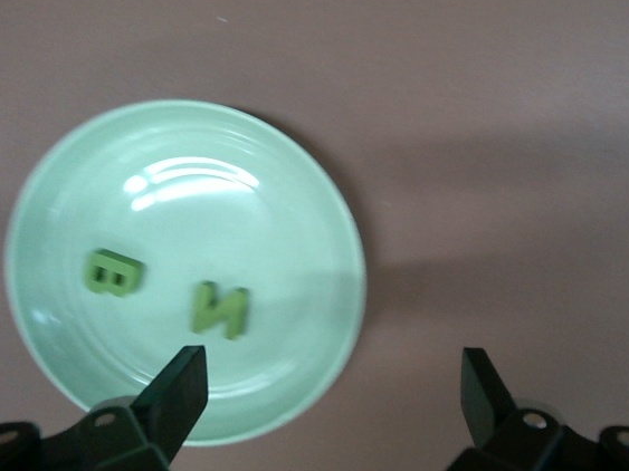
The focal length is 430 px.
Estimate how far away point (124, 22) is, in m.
0.25
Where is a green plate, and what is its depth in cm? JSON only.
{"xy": [324, 214], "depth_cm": 24.7}
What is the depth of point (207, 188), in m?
0.26
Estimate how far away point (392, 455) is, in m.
0.28
